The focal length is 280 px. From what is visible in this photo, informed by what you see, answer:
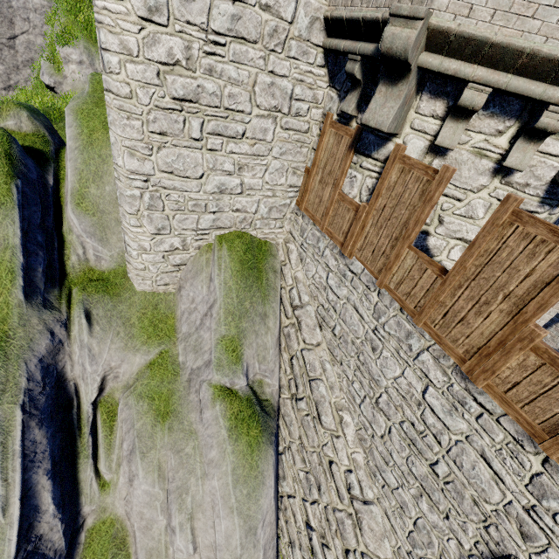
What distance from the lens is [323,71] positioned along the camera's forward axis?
5590 millimetres

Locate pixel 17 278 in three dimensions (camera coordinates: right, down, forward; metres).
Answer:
(-5.26, -0.03, 5.62)

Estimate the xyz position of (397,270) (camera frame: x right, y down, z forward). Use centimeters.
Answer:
(203, -16, 480)

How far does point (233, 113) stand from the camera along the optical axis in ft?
17.6

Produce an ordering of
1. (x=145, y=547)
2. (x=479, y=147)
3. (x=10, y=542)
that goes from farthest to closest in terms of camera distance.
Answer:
(x=145, y=547)
(x=10, y=542)
(x=479, y=147)

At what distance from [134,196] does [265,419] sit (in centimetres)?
586

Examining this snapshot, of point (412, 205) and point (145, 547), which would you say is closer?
point (412, 205)

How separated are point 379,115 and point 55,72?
24806mm

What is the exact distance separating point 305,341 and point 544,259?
510 centimetres

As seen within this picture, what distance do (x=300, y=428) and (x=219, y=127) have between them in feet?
24.6

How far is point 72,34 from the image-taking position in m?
18.6

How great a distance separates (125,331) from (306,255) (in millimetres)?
4941

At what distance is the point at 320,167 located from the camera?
6.32 metres

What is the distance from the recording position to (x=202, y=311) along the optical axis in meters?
6.82

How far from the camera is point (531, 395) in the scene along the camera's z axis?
334cm

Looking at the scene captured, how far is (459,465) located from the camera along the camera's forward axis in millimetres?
4223

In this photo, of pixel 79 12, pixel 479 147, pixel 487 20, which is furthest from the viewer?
pixel 79 12

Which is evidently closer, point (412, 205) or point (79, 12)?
point (412, 205)

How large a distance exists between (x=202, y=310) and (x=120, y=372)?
2660 millimetres

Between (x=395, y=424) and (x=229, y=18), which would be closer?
(x=229, y=18)

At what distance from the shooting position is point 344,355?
6.32 m

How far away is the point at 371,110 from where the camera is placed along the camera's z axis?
14.6 ft

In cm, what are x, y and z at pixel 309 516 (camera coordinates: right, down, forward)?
(81, 637, 751)
